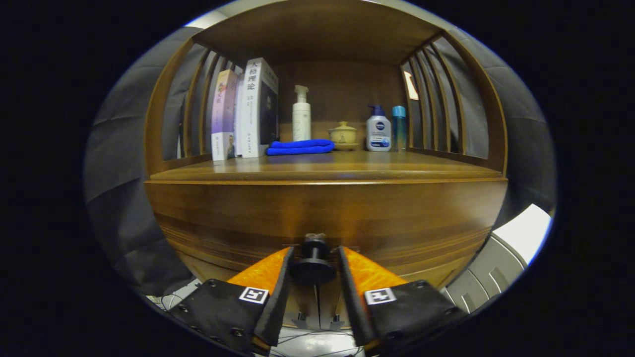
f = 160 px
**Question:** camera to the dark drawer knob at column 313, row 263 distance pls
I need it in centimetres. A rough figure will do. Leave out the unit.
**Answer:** 10

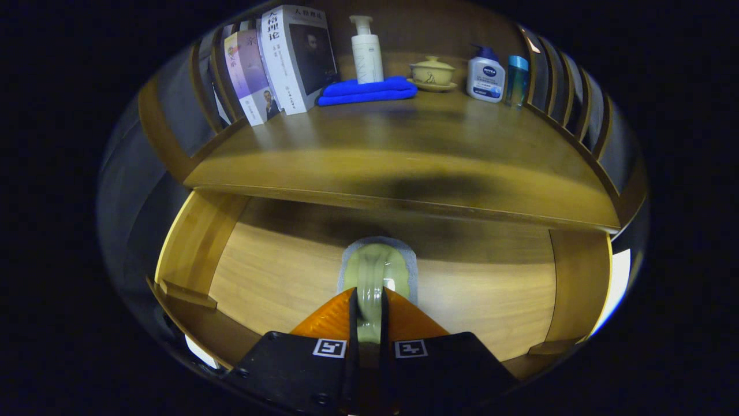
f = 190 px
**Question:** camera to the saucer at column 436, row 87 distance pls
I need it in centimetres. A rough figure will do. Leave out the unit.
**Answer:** 21

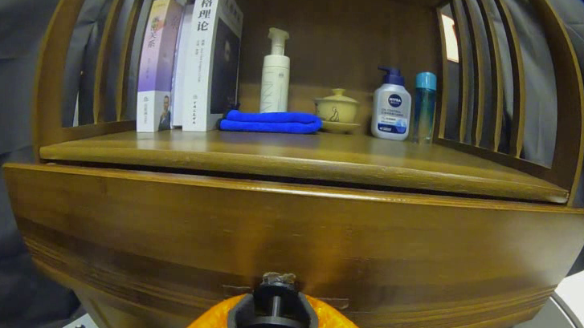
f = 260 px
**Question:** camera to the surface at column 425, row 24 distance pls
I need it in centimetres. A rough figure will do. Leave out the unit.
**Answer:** 43

